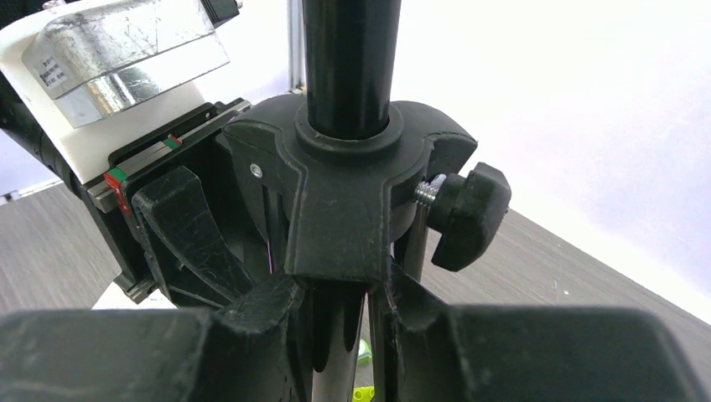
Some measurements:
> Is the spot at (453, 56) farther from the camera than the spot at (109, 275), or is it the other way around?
The spot at (453, 56)
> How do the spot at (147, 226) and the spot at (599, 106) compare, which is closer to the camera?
The spot at (147, 226)
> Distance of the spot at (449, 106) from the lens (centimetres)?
69.1 cm
